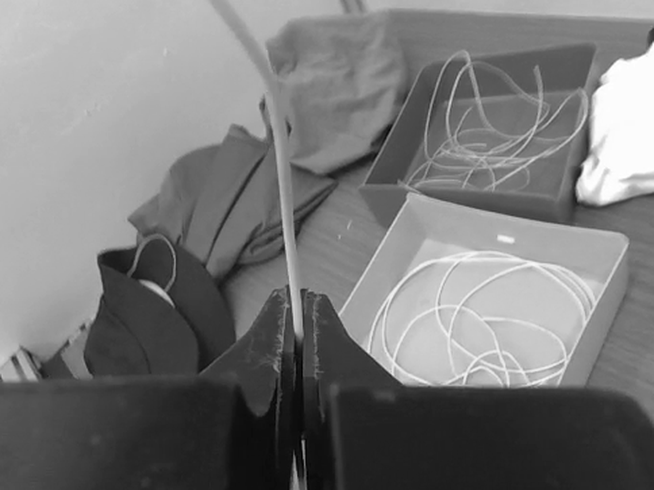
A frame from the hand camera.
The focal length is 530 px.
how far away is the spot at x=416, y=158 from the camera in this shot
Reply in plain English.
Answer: From the lens, the spot at x=416, y=158 is about 59.3 centimetres away.
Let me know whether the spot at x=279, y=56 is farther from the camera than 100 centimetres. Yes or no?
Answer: No
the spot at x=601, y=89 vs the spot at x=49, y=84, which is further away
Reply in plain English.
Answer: From the camera's viewpoint, the farther of the spot at x=601, y=89 and the spot at x=49, y=84 is the spot at x=49, y=84.
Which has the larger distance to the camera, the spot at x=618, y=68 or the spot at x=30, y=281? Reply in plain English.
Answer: In terms of distance to the camera, between the spot at x=618, y=68 and the spot at x=30, y=281 the larger belongs to the spot at x=30, y=281.
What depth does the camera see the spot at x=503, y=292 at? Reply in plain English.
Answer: In this image, the depth of the spot at x=503, y=292 is roughly 45.0 centimetres.
